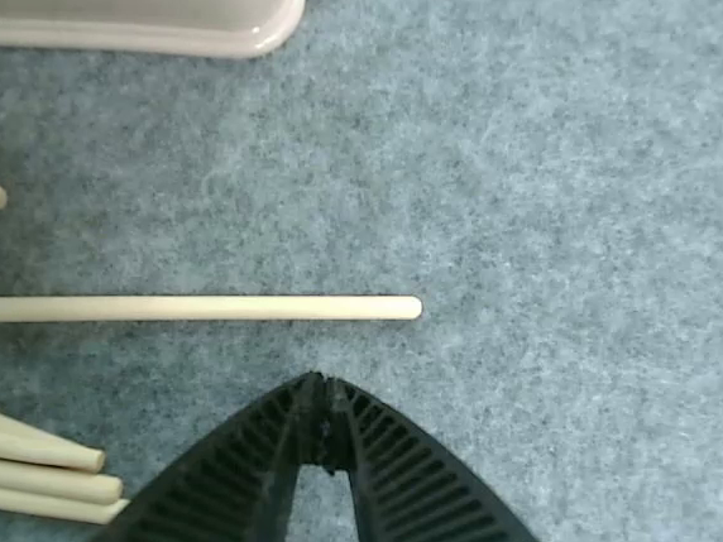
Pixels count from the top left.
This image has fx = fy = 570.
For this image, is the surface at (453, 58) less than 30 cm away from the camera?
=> yes
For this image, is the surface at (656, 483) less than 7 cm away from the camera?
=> no
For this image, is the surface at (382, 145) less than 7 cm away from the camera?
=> no
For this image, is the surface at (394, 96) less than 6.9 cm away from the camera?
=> no
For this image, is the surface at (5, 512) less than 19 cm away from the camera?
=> yes
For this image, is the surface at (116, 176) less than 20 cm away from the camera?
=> yes
